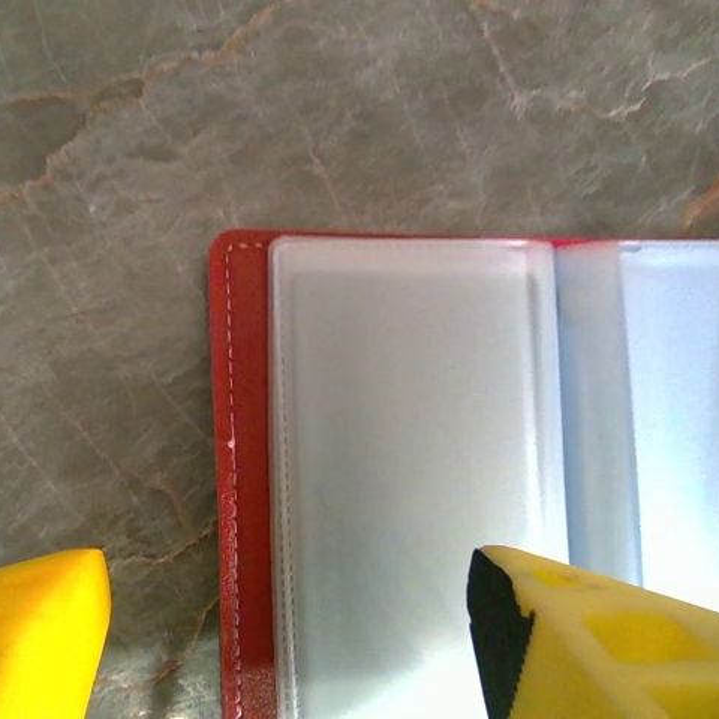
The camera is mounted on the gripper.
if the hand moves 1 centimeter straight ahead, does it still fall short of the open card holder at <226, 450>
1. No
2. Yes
2

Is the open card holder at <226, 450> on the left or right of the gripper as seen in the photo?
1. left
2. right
1

